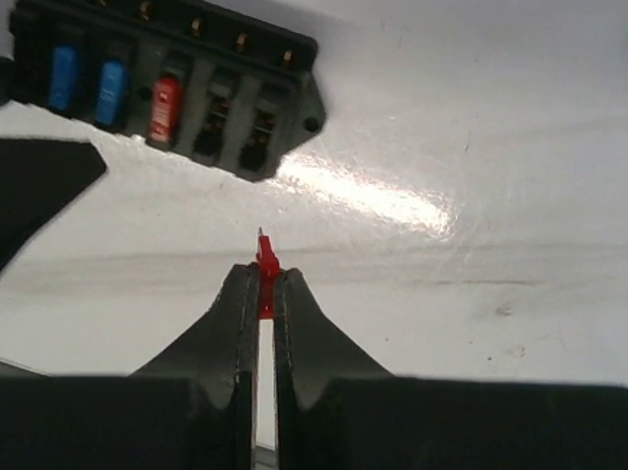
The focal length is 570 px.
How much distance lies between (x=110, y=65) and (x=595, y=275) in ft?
0.629

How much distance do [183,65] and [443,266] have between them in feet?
0.419

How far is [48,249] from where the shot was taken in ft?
0.829

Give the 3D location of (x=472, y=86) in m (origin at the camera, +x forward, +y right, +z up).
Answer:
(0.190, 0.052, 0.050)

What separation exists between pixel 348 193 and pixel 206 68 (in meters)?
0.074

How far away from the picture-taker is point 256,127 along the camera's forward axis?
0.595ft

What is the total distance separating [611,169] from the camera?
20.1 cm

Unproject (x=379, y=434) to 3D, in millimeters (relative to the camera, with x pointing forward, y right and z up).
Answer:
(33, 4, -11)

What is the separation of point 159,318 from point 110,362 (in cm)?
4.6

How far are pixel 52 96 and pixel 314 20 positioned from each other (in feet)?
0.290

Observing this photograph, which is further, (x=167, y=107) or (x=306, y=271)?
(x=306, y=271)

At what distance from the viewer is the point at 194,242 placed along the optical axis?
240 millimetres

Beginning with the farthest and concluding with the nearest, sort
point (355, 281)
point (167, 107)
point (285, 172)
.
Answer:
point (355, 281) → point (285, 172) → point (167, 107)

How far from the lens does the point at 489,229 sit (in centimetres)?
21.9

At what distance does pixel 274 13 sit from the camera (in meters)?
0.184

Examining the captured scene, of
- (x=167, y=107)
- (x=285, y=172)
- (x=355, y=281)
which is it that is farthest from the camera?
(x=355, y=281)

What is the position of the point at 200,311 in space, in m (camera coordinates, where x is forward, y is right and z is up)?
(0.261, -0.053, -0.035)

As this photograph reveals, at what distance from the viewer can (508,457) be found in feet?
0.106

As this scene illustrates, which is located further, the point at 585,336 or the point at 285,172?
the point at 585,336

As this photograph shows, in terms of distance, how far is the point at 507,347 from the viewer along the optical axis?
0.250m

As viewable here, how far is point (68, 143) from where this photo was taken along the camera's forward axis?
15.3 cm

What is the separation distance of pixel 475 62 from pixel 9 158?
143mm

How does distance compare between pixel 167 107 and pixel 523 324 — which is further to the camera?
pixel 523 324
